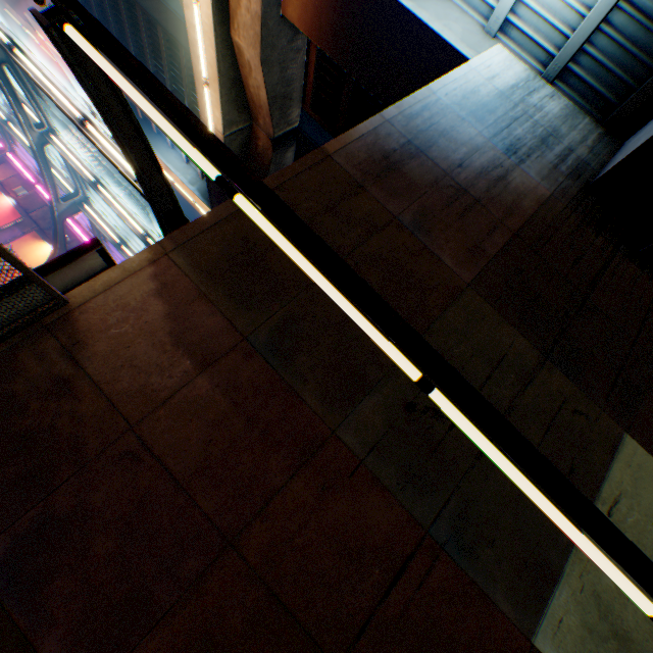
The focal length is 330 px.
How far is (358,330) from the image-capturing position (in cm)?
431

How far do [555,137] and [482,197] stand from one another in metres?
2.89

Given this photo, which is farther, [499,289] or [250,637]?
[499,289]

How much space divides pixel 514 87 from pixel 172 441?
940 cm

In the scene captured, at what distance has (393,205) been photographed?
5207 mm

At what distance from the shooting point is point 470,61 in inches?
281

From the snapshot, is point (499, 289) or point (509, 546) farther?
point (499, 289)

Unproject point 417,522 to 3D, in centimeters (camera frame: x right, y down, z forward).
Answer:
(102, 219, 364)

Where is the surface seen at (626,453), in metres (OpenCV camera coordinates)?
(4.15, 1.75, 4.51)

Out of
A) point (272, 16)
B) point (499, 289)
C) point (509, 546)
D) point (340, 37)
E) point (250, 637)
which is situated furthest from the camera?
point (272, 16)

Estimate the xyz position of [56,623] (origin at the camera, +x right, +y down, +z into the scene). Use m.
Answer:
(-2.28, 2.52, 2.76)

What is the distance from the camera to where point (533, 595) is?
143 inches

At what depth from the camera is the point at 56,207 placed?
1202cm

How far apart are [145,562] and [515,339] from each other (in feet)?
17.0

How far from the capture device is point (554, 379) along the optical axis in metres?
4.69

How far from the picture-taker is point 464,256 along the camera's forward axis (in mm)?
5145

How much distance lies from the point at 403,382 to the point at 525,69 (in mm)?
8229

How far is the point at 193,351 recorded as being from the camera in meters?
3.78

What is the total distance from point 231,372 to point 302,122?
16.4 metres

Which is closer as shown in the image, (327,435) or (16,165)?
(327,435)

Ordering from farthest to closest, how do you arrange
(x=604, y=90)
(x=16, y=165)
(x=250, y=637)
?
(x=16, y=165)
(x=604, y=90)
(x=250, y=637)

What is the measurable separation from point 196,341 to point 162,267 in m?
1.06

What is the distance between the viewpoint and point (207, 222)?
4402 millimetres
